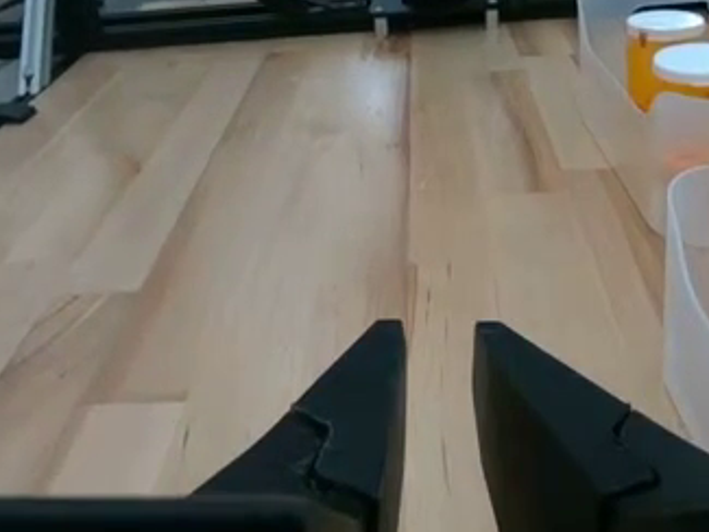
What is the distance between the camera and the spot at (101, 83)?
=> Around 63.3 cm.
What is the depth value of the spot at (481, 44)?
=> Around 62.3 cm.
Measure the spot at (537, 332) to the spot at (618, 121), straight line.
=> Around 16.9 cm.
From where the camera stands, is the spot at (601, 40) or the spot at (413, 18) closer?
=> The spot at (601, 40).
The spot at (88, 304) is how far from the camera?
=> Around 36.1 cm.
